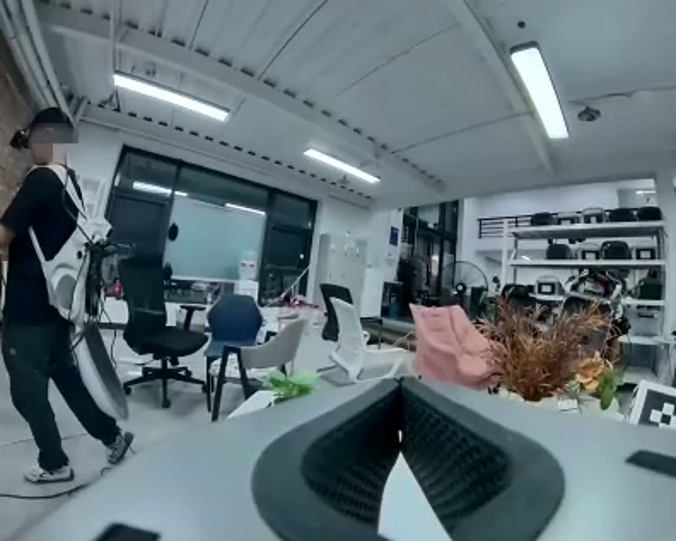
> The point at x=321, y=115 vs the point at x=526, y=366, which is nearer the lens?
The point at x=526, y=366.
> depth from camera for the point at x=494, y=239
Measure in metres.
4.88 metres.
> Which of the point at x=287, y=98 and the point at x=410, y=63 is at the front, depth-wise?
The point at x=410, y=63.
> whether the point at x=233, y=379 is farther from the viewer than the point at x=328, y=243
No.
